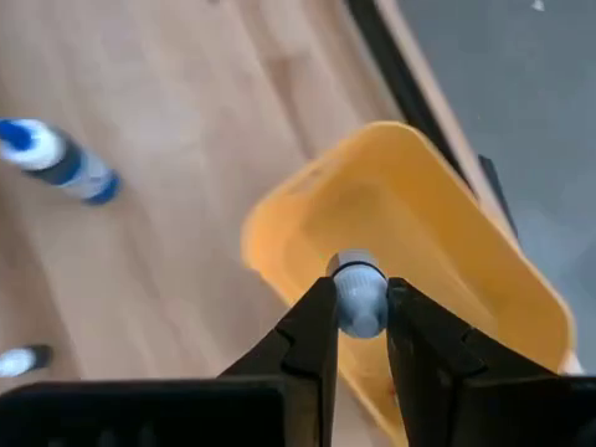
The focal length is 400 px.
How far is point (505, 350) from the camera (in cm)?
6.6
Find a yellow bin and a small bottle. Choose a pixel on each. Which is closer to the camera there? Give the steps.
Yellow bin: pixel (378, 199), depth ≈ 34.0 cm
Small bottle: pixel (36, 147), depth ≈ 23.3 cm
Compare the depths: 23.3 < 34.0
Answer: small bottle
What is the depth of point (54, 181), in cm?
26.1
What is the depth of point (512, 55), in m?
1.334
